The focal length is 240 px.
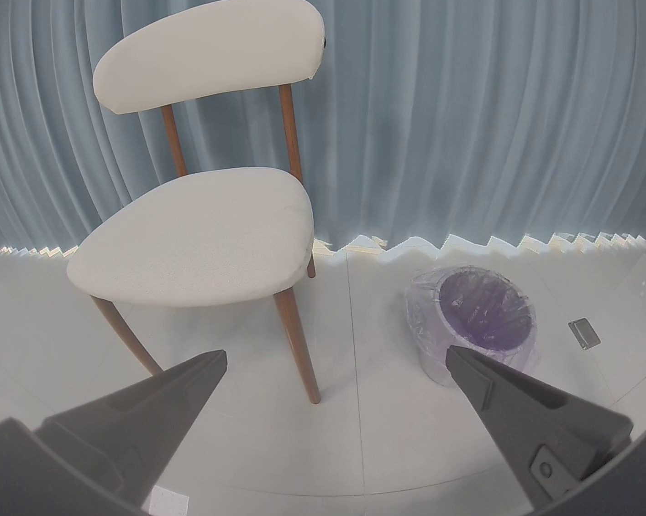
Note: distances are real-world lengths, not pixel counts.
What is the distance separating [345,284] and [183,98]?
0.71 metres

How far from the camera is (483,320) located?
495mm

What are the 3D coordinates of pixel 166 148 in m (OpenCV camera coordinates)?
(-0.502, -0.338, 0.626)

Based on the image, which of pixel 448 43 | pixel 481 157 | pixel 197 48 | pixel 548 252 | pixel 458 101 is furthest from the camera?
pixel 548 252

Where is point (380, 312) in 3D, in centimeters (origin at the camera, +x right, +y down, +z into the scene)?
(18.0, 17.2, 72.2)

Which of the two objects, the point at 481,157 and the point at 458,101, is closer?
the point at 458,101

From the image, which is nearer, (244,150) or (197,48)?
(197,48)

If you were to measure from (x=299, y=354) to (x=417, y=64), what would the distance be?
0.73 meters

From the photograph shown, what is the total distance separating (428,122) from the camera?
0.63 metres

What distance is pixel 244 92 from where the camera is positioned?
526mm

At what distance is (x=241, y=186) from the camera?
16.20 inches

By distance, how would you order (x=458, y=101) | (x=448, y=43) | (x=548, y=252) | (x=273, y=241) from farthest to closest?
(x=548, y=252) > (x=458, y=101) > (x=448, y=43) > (x=273, y=241)

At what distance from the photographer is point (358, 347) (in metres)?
0.64

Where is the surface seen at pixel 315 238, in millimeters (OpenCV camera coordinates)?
(-30, -78, 929)

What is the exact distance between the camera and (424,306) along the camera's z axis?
1.521 feet

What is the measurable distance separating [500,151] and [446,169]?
0.21 metres

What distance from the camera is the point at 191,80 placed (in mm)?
382

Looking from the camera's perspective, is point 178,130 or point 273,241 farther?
point 178,130

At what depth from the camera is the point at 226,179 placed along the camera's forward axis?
0.45 meters

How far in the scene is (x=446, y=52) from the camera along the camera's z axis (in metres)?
0.47

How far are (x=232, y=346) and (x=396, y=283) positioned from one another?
0.57m

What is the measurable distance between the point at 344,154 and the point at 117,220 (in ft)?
1.97

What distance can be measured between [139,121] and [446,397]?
3.971ft
